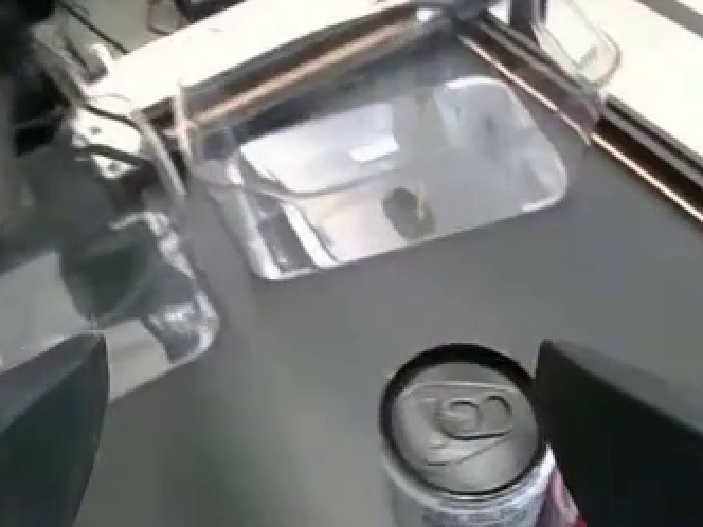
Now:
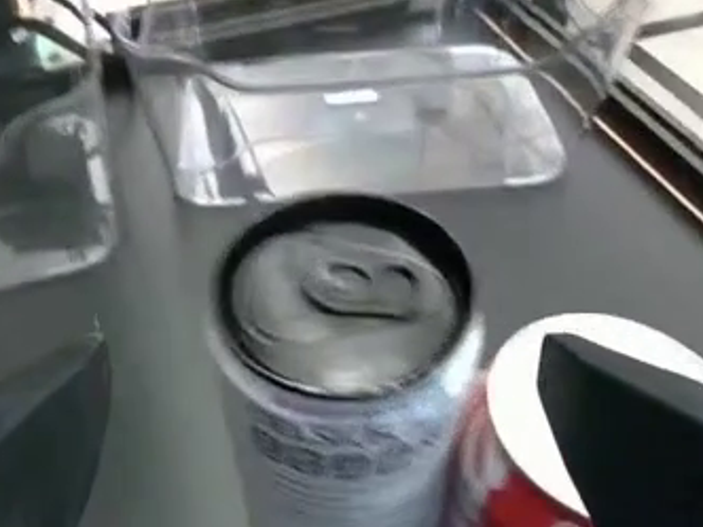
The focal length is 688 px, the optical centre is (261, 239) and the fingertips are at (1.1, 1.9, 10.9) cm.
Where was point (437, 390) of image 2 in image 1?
[538, 477]
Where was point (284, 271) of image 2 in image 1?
[423, 411]
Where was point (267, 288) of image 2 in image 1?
[416, 426]
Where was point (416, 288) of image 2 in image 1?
[509, 410]
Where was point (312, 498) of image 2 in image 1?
out of view
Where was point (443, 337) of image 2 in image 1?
[534, 445]
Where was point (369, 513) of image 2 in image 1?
out of view
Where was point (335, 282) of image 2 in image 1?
[459, 417]
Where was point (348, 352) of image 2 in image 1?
[479, 465]
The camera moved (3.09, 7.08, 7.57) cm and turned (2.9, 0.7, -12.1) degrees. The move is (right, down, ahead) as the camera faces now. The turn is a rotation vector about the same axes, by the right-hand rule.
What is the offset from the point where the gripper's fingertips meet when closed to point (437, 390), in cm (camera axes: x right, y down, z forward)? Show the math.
Match in image 1: (538, 477)
Lens distortion: small
Corrected for the turn = (538, 477) rotated by (-2.9, -0.7, 12.1) degrees = (474, 569)
Disparity in y = 569 - 390 = 179 px
Pixels from centre = 569 - 239 = 330 px
Depth = (focal length × move down - pixels from centre × move ahead) / disparity = (688 × 7.08 - 330 × 7.57) / 179 = (4871.04 - 2498.1) / 179 = 2372.94 / 179 = 13.3 cm
Right of the camera = (x - centre x) × depth / focal length = (437 - 261) × 13.3 / 688 = 3.4 cm
Down from the camera = (y - centre y) × depth / focal length = (390 - 239) × 13.3 / 688 = 2.9 cm
From the fingertips = (right, down, depth) - fingertips = (3.4, 2.9, 13.3) - (1.1, 1.9, 10.9) = (2.3, 1.0, 2.4) cm
Would closing now pinch that exact spot? no
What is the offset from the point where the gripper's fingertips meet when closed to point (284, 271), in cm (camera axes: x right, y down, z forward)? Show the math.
Match in image 1: (423, 411)
Lens distortion: small
Corrected for the turn = (423, 411) rotated by (-2.9, -0.7, 12.1) degrees = (373, 478)
Disparity in y = 478 - 271 = 207 px
Pixels from centre = 478 - 239 = 239 px
Depth = (focal length × move down - pixels from centre × move ahead) / disparity = (688 × 7.08 - 239 × 7.57) / 207 = (4871.04 - 1809.23) / 207 = 3061.81 / 207 = 14.8 cm
Right of the camera = (x - centre x) × depth / focal length = (284 - 261) × 14.8 / 688 = 0.5 cm
Down from the camera = (y - centre y) × depth / focal length = (271 - 239) × 14.8 / 688 = 0.7 cm
From the fingertips = (right, down, depth) - fingertips = (0.5, 0.7, 14.8) - (1.1, 1.9, 10.9) = (-0.6, -1.2, 3.9) cm
Would closing now pinch that exact spot? no
